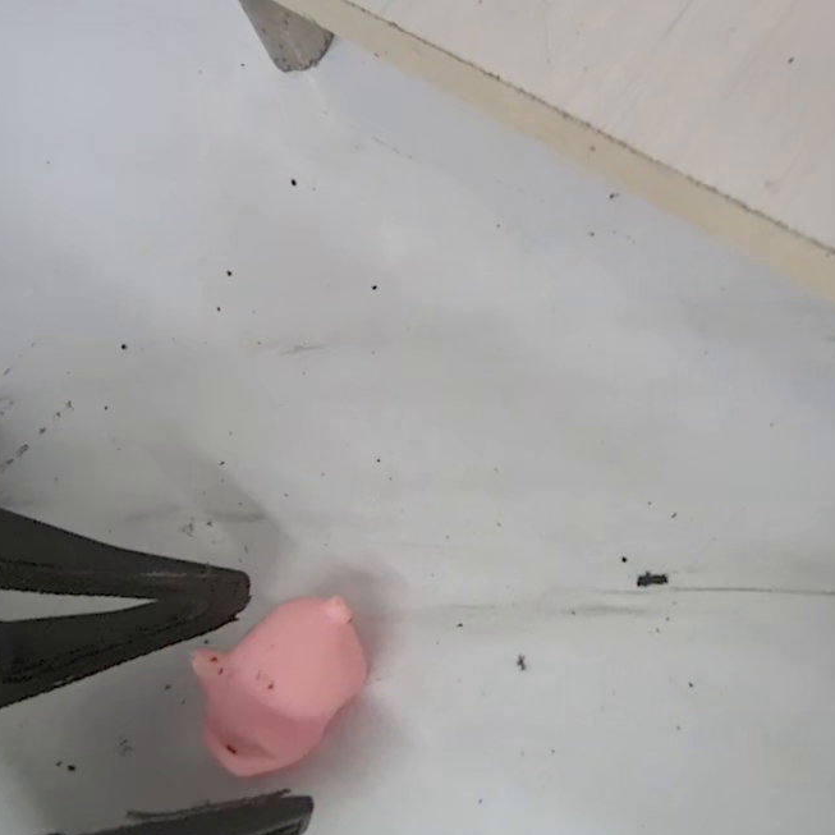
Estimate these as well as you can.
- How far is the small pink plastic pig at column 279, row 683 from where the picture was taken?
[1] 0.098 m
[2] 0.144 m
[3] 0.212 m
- [3] 0.212 m
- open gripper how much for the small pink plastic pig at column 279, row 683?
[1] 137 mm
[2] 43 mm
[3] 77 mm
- [2] 43 mm
